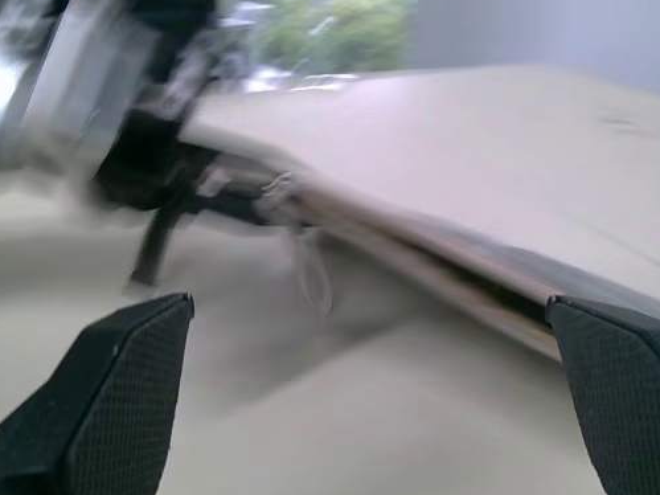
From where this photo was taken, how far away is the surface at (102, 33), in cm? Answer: 17.5 centimetres.
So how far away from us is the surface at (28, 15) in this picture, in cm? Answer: 17.6 centimetres.
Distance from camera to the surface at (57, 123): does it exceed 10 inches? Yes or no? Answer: No.
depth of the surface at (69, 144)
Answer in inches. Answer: 7.1 inches.
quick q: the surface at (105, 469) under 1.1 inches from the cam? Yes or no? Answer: No.
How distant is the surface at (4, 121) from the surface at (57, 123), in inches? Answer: 0.8 inches.
